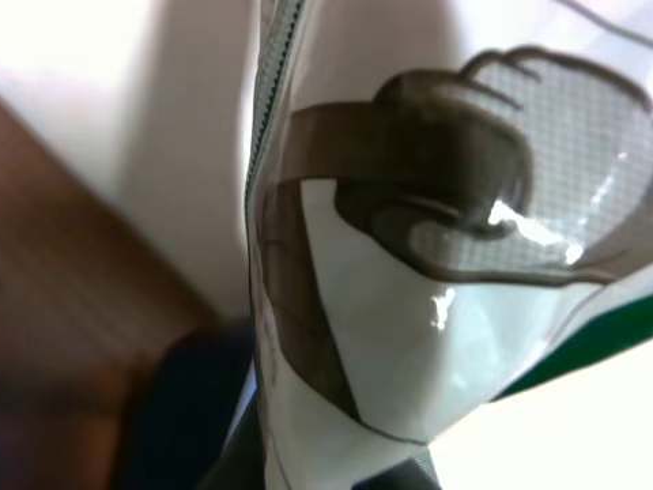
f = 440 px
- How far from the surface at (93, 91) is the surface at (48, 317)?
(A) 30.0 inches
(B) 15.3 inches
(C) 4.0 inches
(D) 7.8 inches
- (C) 4.0 inches
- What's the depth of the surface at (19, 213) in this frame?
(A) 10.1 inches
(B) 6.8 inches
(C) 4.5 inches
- (B) 6.8 inches
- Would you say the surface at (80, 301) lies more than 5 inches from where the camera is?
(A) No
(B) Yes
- (B) Yes
